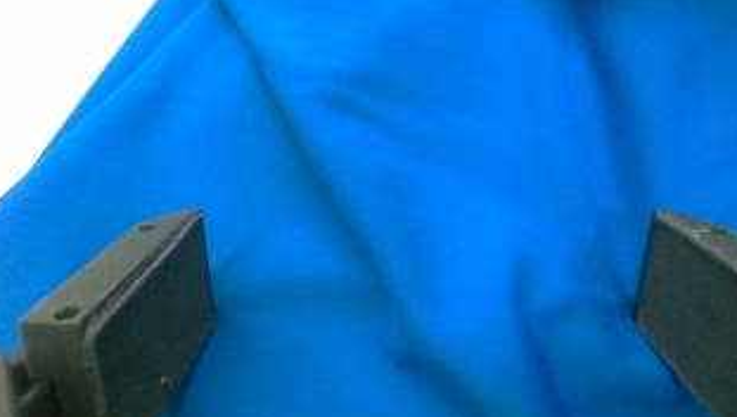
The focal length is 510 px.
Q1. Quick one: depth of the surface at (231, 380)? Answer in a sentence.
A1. The camera sees the surface at (231, 380) at a depth of 0.085 metres.

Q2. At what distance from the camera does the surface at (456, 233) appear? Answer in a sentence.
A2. From the viewpoint of this photo, the surface at (456, 233) is 0.092 metres away.

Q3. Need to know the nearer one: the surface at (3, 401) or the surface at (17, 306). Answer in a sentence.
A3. Checking the surface at (3, 401) against the surface at (17, 306), the one with less depth is the surface at (3, 401).

